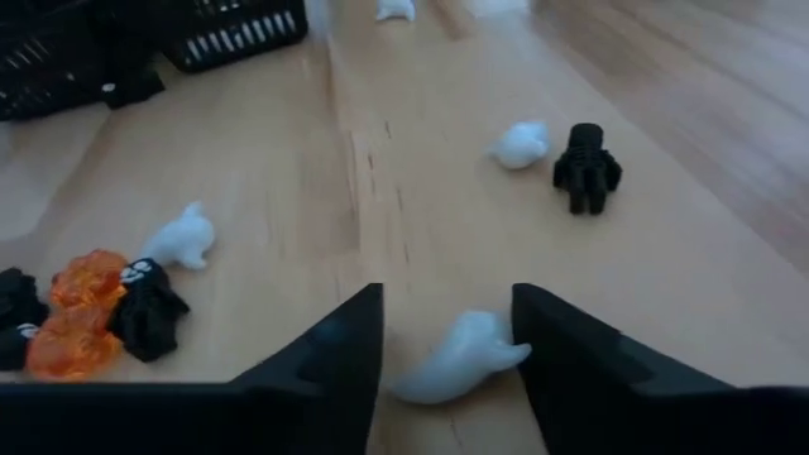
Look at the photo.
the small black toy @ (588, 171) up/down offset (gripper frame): 3 cm up
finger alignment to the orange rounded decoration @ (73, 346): 10 cm left, 2 cm down
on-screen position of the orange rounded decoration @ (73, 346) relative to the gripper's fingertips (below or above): below
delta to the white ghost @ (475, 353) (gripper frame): 0 cm right, 0 cm down, 2 cm back
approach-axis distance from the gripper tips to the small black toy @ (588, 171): 3 cm
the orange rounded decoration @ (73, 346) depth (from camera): 12 cm
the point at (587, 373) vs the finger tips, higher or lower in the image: lower
